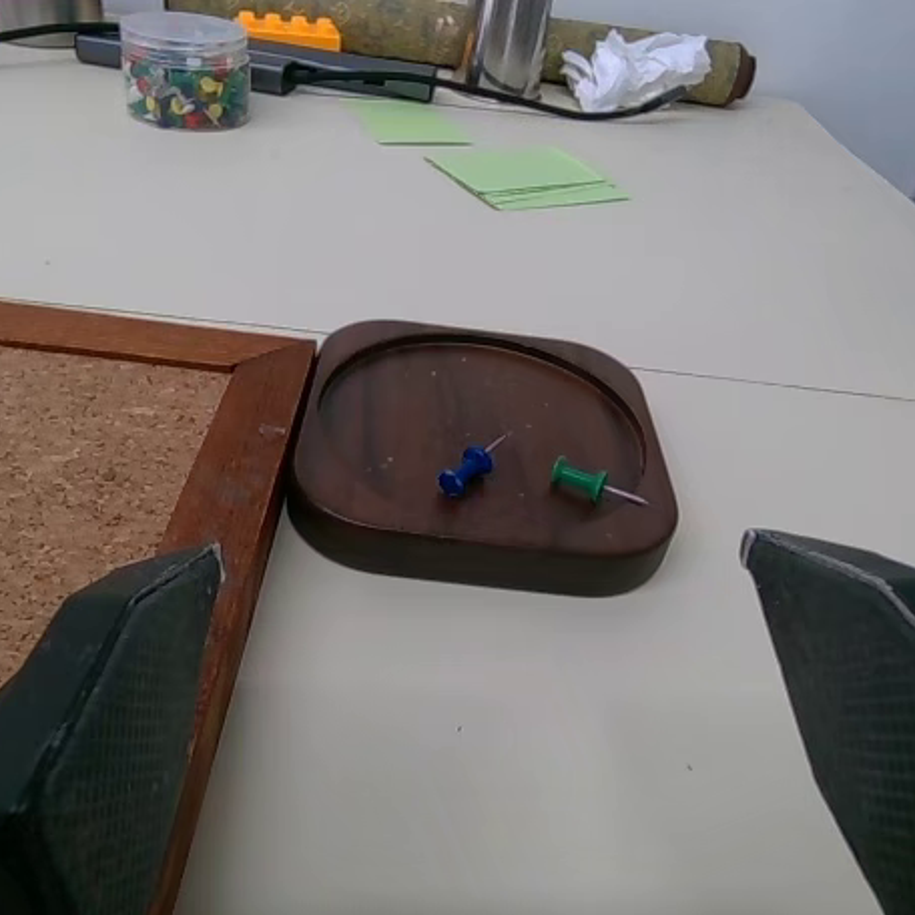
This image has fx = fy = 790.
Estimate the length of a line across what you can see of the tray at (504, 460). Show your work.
Physical size ~ 9.4 cm
Opposite edges: (299, 436), (670, 480)
Size in the image = sqrt((670 - 299)**2 + (480 - 436)**2) = 374 px
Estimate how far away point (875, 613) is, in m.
0.07
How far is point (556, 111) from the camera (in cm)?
50.5
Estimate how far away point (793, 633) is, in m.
0.09
